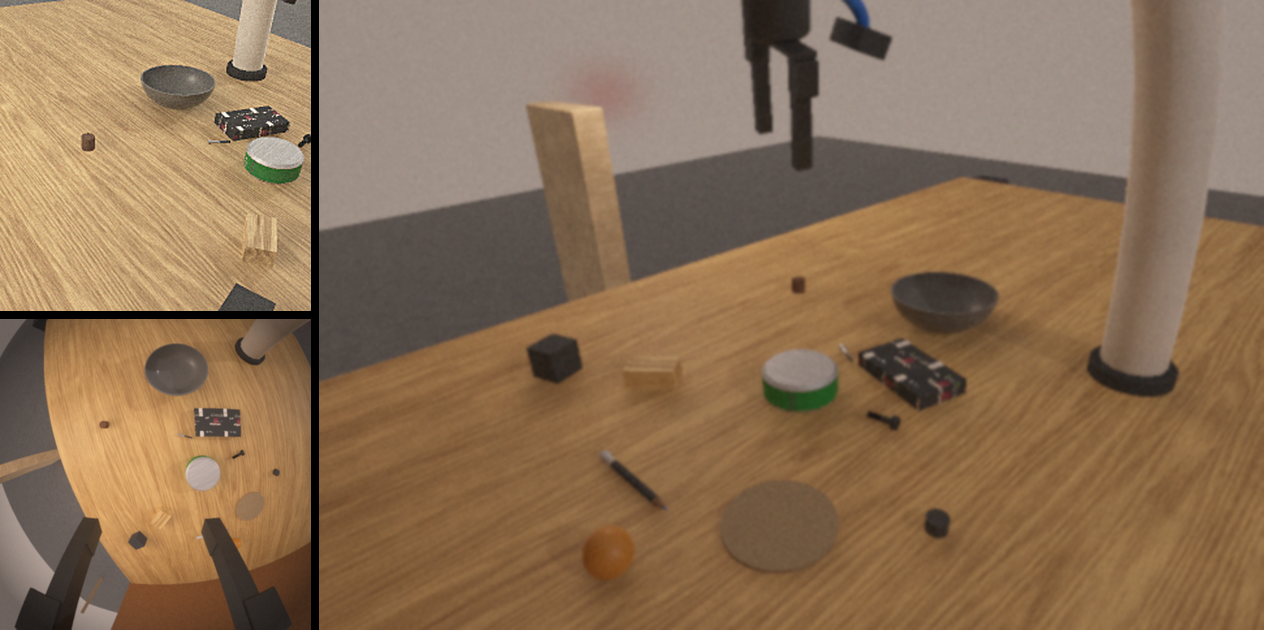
How far from the camera would you say the cylinder @ (104, 425) is (meters)? Format: JSON
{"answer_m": 0.334}

What's the range from the camera to the bowl @ (176, 369) (meters)? Format: JSON
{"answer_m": 0.274}

Could you estimate how far pixel (215, 376) is from the camera (meters)? Format: JSON
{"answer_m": 0.263}

Depth order question: does the can @ (202, 473) come after the block @ (161, 517) going away from the camera? Format: JSON
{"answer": false}

